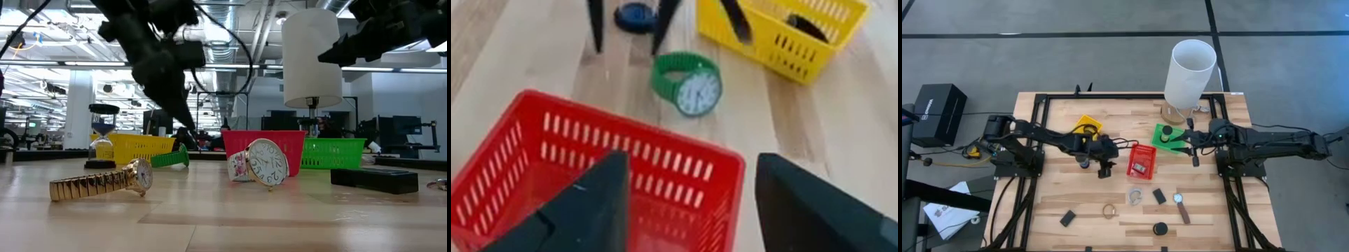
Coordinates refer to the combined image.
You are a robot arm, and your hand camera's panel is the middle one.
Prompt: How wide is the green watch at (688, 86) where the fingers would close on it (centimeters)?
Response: about 5.9 centimeters

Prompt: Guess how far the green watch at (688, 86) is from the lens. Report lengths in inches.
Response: about 15.9 inches

